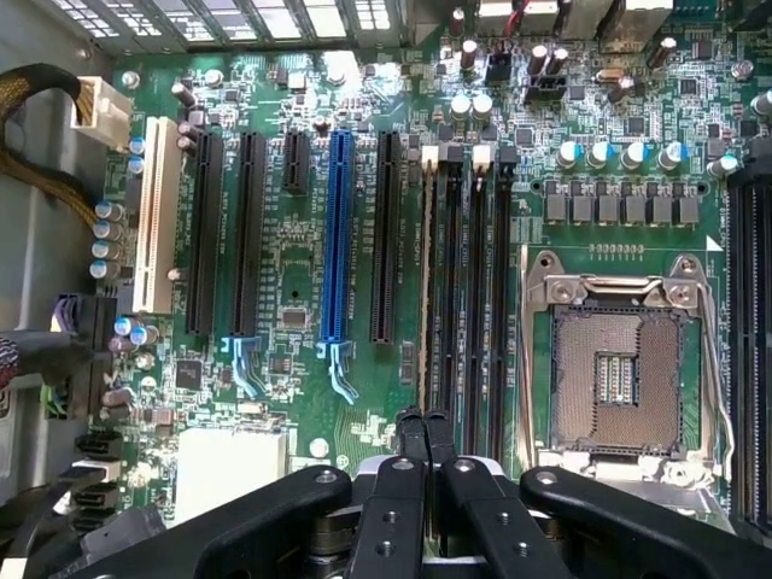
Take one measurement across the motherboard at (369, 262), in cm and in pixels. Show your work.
Actual span ~ 26.8 cm
Edges: (95, 262), (727, 264)
Apparent span = sqrt((727 - 95)**2 + (264 - 262)**2) = 632 px
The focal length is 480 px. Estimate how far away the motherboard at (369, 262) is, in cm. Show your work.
Depth = focal length * actual span / apparent span = 480 * 26.8 / 632 = 20.4 cm
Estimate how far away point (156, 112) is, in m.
0.221
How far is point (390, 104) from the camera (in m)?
0.210
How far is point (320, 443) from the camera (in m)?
0.203
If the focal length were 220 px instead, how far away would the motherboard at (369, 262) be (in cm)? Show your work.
Depth = focal length * actual span / apparent span = 220 * 26.8 / 632 = 9.3 cm
